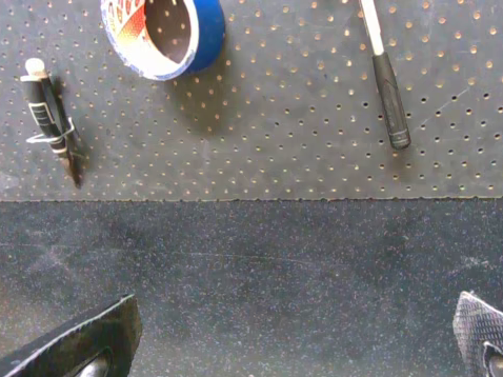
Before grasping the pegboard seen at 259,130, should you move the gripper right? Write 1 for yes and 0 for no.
0
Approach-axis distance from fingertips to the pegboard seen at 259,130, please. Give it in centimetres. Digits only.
27.4
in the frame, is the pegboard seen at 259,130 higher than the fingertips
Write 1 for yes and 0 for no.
1
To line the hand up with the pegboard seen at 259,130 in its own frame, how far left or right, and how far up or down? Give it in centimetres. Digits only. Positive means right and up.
-4.6, -3.9
